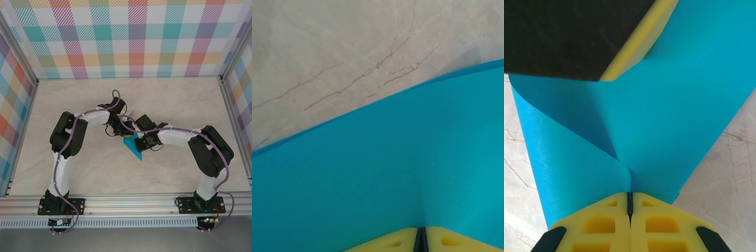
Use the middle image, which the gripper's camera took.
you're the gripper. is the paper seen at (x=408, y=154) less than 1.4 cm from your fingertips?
Nope
